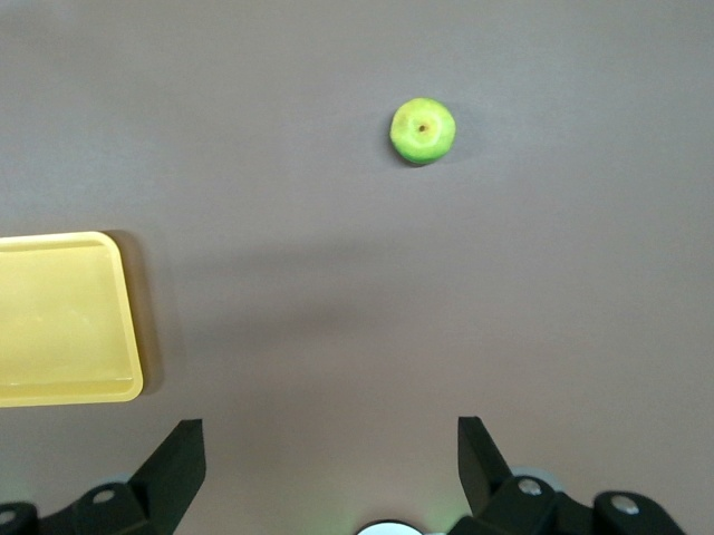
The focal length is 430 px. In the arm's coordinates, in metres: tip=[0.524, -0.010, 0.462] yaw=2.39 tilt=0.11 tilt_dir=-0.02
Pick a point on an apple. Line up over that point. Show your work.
Apple: pixel (423, 130)
Going straight down, the gripper lands at: (374, 250)
Gap right in the picture ~ 0.063 m
Gap up in the picture ~ 0.156 m
Picture right, in the arm's axes = (cos(yaw), sin(yaw)) = (cos(2.39), sin(2.39)) = (-0.731, 0.683)
Picture up, in the arm's axes = (-sin(yaw), cos(yaw)) = (-0.683, -0.731)
Move = gap right * picture right + gap up * picture up = 0.063 * (-0.731, 0.683) + 0.156 * (-0.683, -0.731) = (-0.153, -0.071) m
Goal = tip + move = (0.524, -0.010) + (-0.153, -0.071) = (0.371, -0.081) m
Length of the move = sqrt((-0.153)**2 + (-0.071)**2) = 0.169 m
Lined up before the move (within 0.02 m)? 0.169 >= 0.02, so no
